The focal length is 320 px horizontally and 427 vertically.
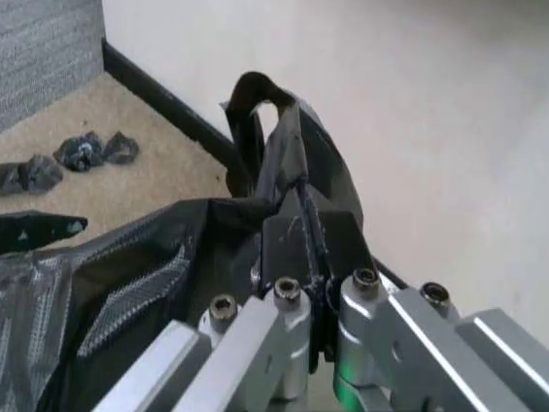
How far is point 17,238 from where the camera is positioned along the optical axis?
0.763 feet

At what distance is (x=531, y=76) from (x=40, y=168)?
700mm

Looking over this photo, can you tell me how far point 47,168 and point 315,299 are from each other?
1.958 feet

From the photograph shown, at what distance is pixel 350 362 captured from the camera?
3.67 inches

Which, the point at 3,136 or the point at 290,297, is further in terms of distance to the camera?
the point at 3,136

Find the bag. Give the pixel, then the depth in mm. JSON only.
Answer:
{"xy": [303, 223], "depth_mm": 118}

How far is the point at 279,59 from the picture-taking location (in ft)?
1.597

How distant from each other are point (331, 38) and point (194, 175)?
32.9 cm

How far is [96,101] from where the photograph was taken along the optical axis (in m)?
0.655

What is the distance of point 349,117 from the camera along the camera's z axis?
0.467m

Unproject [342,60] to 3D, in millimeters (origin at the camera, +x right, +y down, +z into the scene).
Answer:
(94, -151, 437)

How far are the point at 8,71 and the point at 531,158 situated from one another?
913mm

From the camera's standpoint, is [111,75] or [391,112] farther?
[111,75]

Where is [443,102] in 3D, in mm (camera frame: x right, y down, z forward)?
(208, -96, 389)

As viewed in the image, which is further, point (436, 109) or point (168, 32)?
point (168, 32)

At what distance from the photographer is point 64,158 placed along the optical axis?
1.815 feet

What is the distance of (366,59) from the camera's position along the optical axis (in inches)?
16.47

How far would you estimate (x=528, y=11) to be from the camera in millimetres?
317
